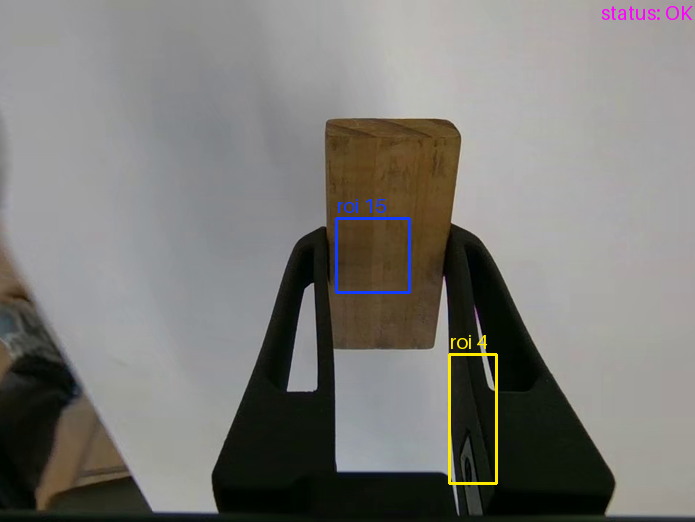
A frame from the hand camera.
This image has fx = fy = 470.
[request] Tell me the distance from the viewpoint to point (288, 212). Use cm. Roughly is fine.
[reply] 29
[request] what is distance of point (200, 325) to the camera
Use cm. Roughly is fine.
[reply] 31
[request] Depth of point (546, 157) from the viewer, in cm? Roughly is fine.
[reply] 29
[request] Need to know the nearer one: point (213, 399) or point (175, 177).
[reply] point (175, 177)
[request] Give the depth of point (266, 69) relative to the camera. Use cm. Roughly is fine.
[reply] 26
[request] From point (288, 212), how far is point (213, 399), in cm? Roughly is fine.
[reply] 15
